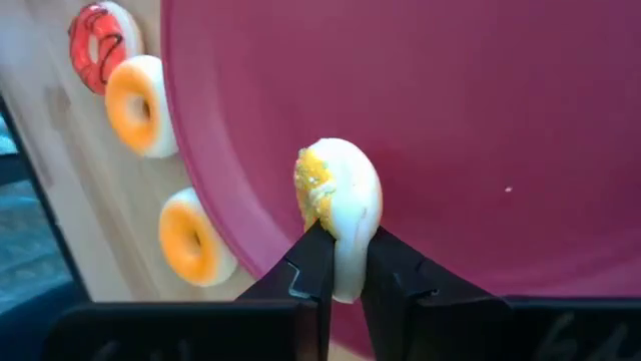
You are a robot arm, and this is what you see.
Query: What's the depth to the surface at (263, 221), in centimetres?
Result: ~13.4 cm
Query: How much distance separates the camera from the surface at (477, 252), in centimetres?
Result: ~10.1 cm
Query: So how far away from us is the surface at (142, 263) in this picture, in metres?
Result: ~0.216 m
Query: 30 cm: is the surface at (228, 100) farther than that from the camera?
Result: no
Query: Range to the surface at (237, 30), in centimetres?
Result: ~12.8 cm
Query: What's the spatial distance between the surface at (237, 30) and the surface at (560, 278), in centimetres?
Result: ~13.7 cm
